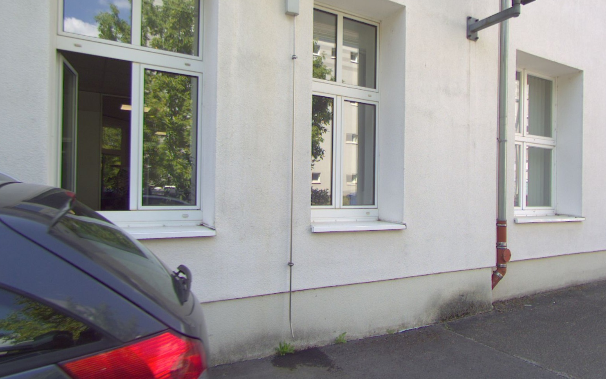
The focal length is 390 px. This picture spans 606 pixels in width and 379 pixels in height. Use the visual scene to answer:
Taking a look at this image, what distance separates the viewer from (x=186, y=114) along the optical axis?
388cm

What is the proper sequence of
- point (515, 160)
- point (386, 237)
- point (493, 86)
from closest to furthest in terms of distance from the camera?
point (386, 237), point (493, 86), point (515, 160)

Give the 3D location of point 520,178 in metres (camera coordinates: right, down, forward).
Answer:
(3.58, -0.18, 6.30)

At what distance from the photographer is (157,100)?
8218 mm

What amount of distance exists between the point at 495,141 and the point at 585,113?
2.54 m

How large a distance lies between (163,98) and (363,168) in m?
4.92

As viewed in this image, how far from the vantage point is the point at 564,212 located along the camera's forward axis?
629cm

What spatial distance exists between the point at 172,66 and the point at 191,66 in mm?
165

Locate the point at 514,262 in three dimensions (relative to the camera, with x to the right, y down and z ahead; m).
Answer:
(2.99, 1.00, 5.43)

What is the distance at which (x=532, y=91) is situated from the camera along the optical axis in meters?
6.74

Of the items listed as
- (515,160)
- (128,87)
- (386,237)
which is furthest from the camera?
(515,160)

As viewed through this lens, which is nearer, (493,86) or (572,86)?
(493,86)

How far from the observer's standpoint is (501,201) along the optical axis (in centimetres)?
522

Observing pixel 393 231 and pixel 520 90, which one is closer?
pixel 393 231

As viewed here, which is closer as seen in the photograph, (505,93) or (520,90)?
(505,93)

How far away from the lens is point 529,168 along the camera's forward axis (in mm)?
6713

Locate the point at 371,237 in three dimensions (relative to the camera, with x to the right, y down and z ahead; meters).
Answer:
(0.70, 0.46, 3.91)

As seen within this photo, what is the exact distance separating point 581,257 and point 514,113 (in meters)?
2.55

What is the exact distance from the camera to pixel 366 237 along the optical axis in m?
3.90

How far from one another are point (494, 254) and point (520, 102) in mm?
2636

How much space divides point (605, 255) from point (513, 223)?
112 inches

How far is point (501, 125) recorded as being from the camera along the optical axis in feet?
16.9

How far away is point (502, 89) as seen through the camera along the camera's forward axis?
17.1ft
